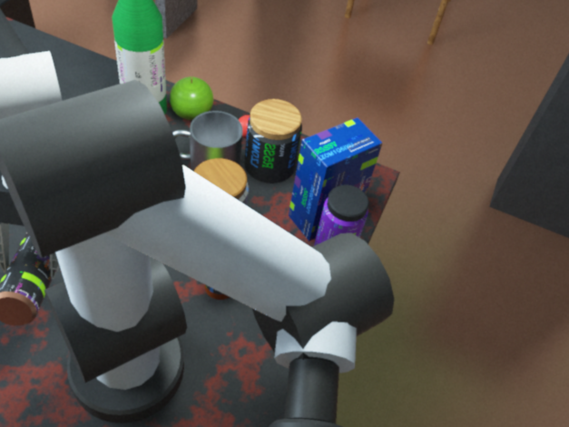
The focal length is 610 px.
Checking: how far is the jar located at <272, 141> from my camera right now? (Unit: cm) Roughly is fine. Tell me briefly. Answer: 94 centimetres, roughly.
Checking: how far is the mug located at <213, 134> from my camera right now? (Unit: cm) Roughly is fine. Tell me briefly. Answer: 102 centimetres, roughly.
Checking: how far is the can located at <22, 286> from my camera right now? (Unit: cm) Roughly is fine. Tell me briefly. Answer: 71 centimetres, roughly.
